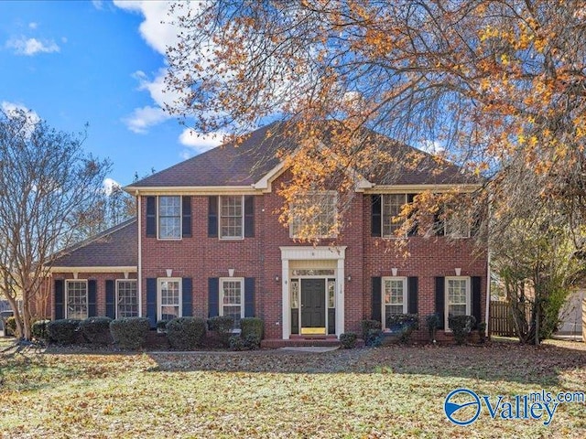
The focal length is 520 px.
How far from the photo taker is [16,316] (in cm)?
1886

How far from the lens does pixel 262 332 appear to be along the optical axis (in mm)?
17219

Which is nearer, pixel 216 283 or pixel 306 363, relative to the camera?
pixel 306 363

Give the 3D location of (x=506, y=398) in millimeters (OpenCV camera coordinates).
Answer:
(3481, 2914, 8398)

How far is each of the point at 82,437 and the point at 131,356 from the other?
8.91 meters

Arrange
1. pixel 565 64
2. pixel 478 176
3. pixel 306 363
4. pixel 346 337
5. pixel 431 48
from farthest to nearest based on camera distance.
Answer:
pixel 346 337, pixel 306 363, pixel 478 176, pixel 431 48, pixel 565 64

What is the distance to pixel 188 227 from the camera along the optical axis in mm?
17844

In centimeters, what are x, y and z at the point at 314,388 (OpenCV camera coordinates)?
(40, 313, 955)

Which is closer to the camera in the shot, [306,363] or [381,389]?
[381,389]

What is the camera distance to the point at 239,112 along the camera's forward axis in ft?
27.0

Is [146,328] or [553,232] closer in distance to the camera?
[553,232]

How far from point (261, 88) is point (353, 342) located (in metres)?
10.7

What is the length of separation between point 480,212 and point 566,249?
574 centimetres

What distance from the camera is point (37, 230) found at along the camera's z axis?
18828 mm

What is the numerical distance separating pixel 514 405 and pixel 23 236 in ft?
56.3

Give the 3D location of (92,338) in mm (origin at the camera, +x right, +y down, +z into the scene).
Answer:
(-6811, 4068, 17562)

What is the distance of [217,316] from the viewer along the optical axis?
17.1 metres

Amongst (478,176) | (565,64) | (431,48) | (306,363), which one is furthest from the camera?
(306,363)

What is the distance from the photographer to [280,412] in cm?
777

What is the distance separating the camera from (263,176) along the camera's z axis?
17500 millimetres

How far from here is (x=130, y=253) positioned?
19.9 meters

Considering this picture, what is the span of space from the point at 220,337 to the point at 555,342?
12536mm

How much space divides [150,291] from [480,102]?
1310 cm
